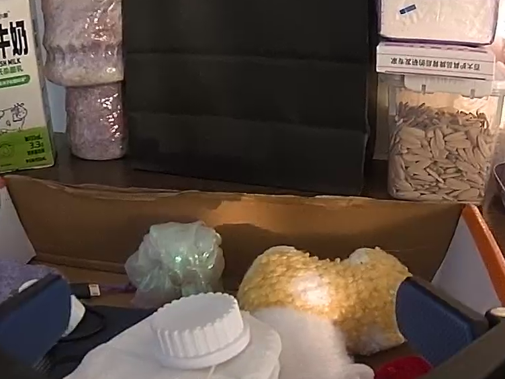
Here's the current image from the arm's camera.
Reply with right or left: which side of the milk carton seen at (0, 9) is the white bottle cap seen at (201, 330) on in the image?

Right.

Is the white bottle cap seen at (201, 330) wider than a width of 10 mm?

Yes.

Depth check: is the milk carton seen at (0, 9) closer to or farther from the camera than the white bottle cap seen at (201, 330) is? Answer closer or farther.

Farther.

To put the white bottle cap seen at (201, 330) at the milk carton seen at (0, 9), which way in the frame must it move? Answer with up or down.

Up.

